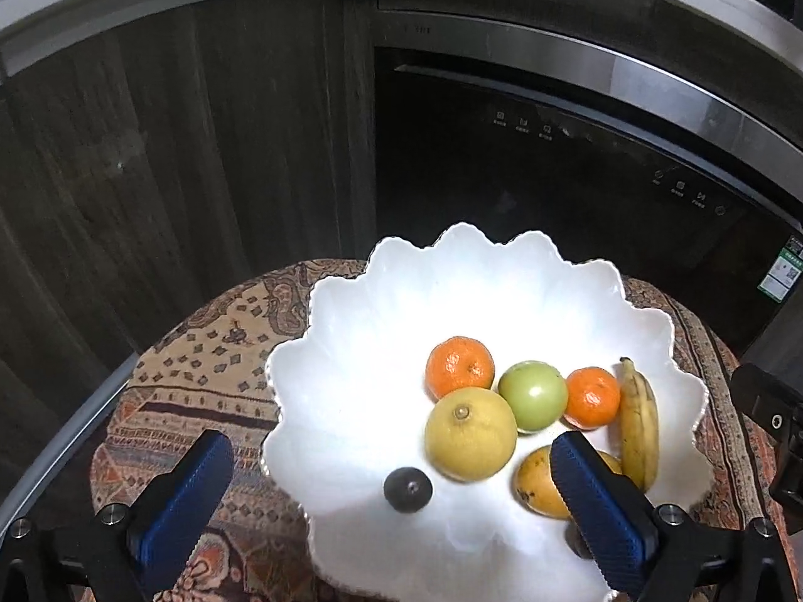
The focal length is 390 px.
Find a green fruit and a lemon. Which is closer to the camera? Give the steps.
Green fruit: pixel (533, 388), depth ≈ 22.5 cm
Lemon: pixel (471, 434), depth ≈ 19.3 cm
Depths: 19.3 < 22.5
Answer: lemon
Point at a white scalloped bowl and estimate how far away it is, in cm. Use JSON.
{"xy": [471, 567], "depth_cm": 19.2}
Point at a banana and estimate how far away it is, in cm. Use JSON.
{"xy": [638, 408], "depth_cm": 21.6}
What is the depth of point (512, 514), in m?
0.216
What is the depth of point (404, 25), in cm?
35.5
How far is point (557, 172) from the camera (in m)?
0.391
